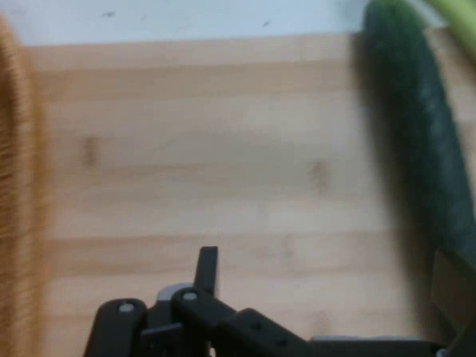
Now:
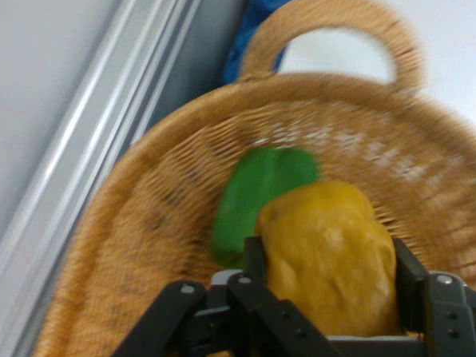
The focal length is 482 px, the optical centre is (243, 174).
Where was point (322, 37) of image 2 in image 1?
out of view
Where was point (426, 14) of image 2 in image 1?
out of view
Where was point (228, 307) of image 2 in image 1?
on the gripper
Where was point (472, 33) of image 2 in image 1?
out of view
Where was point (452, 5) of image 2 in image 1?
out of view
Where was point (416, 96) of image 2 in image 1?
out of view
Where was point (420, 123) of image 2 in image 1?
out of view
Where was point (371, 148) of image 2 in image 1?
out of view
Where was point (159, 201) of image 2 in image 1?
out of view
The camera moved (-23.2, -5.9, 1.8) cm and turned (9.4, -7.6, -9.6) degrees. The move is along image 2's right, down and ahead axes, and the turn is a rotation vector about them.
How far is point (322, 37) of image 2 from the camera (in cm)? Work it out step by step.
Match in image 1: out of view, so can't triangulate
Depth ≈ 42.7 cm
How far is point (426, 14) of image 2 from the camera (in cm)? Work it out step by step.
Match in image 1: out of view, so can't triangulate
Depth ≈ 42.7 cm
